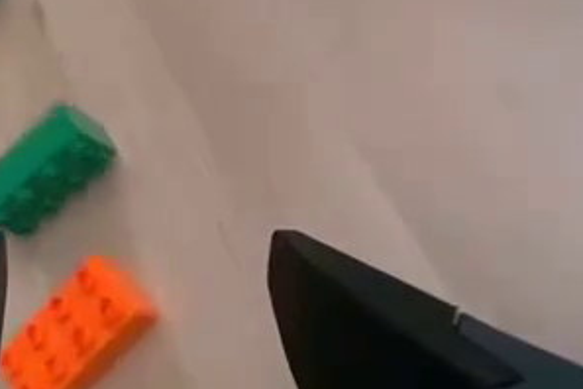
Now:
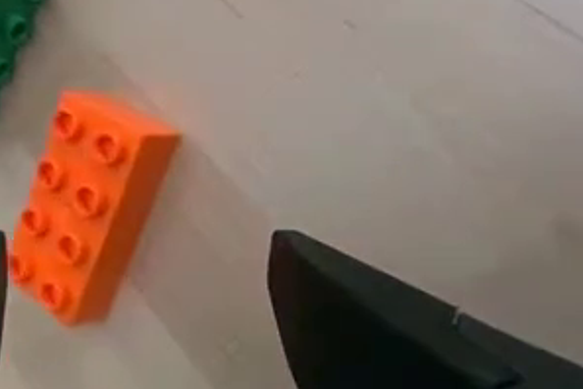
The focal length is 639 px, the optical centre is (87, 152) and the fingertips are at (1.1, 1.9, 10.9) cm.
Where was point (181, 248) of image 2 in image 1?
out of view
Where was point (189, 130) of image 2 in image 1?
[167, 319]
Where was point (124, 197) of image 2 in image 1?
[105, 347]
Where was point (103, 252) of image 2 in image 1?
[74, 379]
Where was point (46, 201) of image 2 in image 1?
[48, 324]
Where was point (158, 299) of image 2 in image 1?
out of view
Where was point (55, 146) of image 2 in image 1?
[71, 289]
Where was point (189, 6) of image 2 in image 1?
[200, 232]
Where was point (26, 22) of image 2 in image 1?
[81, 181]
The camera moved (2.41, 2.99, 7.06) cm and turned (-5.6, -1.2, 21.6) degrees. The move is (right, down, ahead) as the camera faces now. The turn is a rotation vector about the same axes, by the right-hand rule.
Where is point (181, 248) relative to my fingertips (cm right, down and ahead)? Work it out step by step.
Same point in image 1: out of view, so can't triangulate
Estimated depth ~ 18.7 cm
Right of the camera = (x - centre x) * depth / focal length = (181 - 87) * 18.7 / 639 = 2.8 cm
Down from the camera = (y - centre y) * depth / focal length = (248 - 152) * 18.7 / 639 = 2.8 cm
Offset = (right, down, depth) - fingertips = (2.8, 2.8, 18.7) - (1.1, 1.9, 10.9) = (1.7, 0.9, 7.8) cm
Would closing now pinch that exact spot? no
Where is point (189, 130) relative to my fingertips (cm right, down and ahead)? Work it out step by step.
Same point in image 1: (167, 319)
Lens distortion: small
Without the rotation = (167, 319) rotated by (5.6, 1.2, -21.6) degrees = (222, 213)
Shift in y = 213 - 130 = 83 px
Pixels from centre = 213 - 152 = 61 px
Depth = (focal length * move down - pixels from centre * move ahead) / shift = (639 * 2.99 - 61 * 7.06) / 83 = (1910.61 - 430.66) / 83 = 1479.95 / 83 = 17.8 cm
Right of the camera = (x - centre x) * depth / focal length = (189 - 87) * 17.8 / 639 = 2.8 cm
Down from the camera = (y - centre y) * depth / focal length = (130 - 152) * 17.8 / 639 = -0.6 cm
Offset = (right, down, depth) - fingertips = (2.8, -0.6, 17.8) - (1.1, 1.9, 10.9) = (1.7, -2.5, 6.9) cm
Would closing now pinch that exact spot? no
